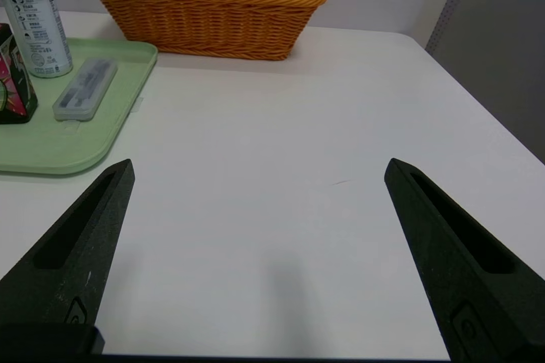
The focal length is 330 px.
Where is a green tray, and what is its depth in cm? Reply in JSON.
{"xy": [44, 146], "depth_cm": 28.7}
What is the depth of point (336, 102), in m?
0.374
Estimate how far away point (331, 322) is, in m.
0.186
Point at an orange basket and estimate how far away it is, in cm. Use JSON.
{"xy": [249, 29], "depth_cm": 41.2}
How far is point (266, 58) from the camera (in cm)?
44.6
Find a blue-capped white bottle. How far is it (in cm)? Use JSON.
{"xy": [53, 52], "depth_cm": 36.3}
